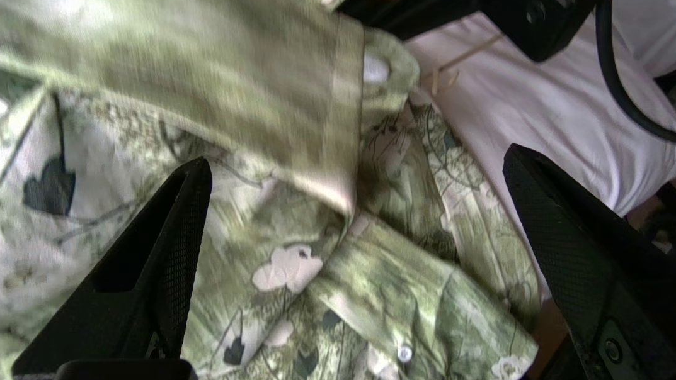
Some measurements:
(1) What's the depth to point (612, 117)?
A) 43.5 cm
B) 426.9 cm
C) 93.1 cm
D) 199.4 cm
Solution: A
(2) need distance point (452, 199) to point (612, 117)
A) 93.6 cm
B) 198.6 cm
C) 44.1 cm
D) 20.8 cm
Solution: D
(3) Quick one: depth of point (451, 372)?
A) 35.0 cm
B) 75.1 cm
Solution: A
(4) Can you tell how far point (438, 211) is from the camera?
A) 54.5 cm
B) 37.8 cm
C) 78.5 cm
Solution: B
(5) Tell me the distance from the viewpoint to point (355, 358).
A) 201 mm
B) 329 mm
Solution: B
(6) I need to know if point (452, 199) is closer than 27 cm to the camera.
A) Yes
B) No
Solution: B
